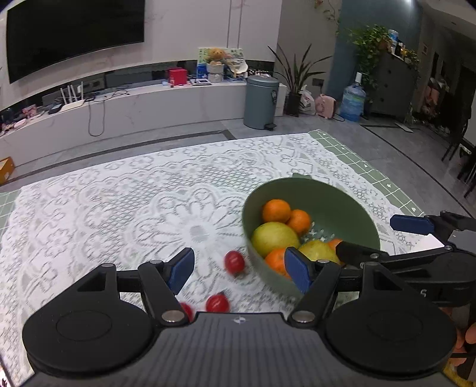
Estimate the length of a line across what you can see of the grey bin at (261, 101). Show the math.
Physical size: about 25.3 cm
Edge pixels: (244, 101), (277, 103)
Apparent size = sqrt((277 - 244)^2 + (103 - 101)^2) = 33 px
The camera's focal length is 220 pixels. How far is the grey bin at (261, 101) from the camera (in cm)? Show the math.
Depth = focal length * physical size / apparent size = 220 * 25.3 / 33 = 168.7 cm
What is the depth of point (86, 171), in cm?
46.1
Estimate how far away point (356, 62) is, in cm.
208.4
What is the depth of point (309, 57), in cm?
190.0
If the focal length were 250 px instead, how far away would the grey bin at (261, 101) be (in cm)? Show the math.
Depth = focal length * physical size / apparent size = 250 * 25.3 / 33 = 191.7 cm
